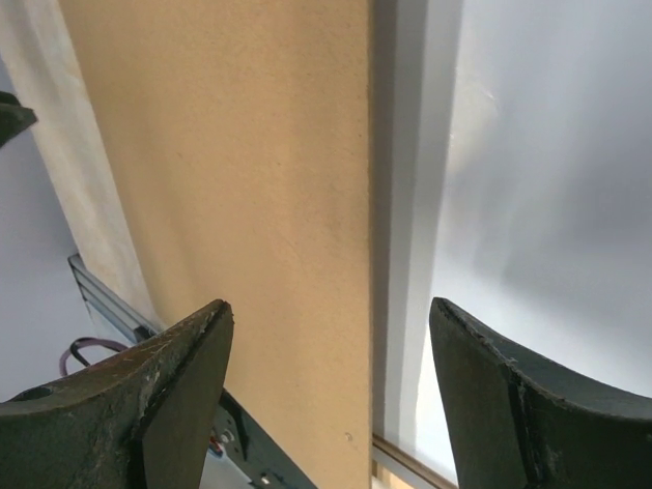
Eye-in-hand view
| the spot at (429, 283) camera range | 18.6 centimetres |
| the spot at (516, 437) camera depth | 7.8 centimetres |
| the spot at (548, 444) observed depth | 6.6 centimetres |
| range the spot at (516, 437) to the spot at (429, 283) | 11.0 centimetres |
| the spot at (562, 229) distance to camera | 13.7 centimetres |
